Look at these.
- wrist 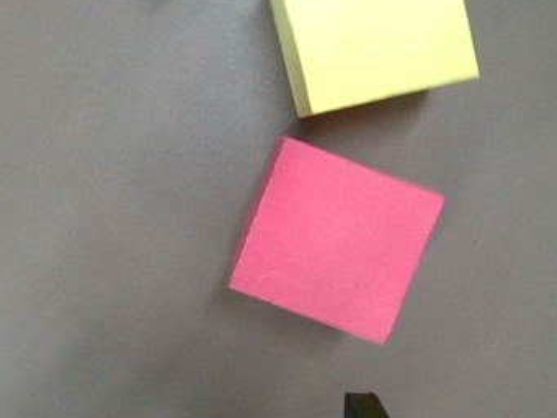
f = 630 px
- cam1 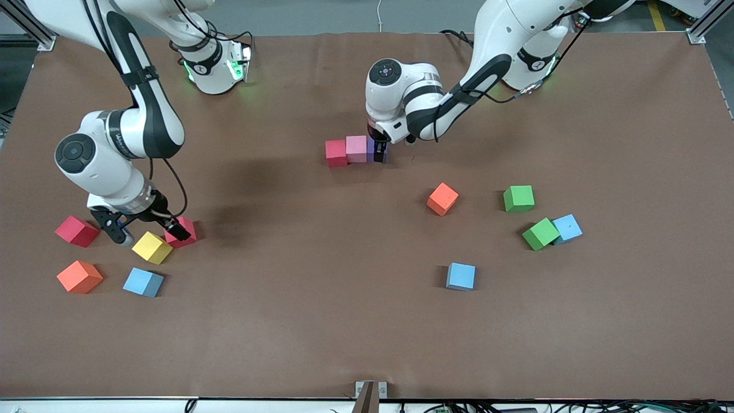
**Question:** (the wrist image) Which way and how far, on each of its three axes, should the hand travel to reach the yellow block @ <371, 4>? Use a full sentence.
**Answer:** Along the gripper's own axes, the yellow block @ <371, 4> is offset from the fingertips by 7.2 centimeters right, 11.3 centimeters up and 7.1 centimeters forward.

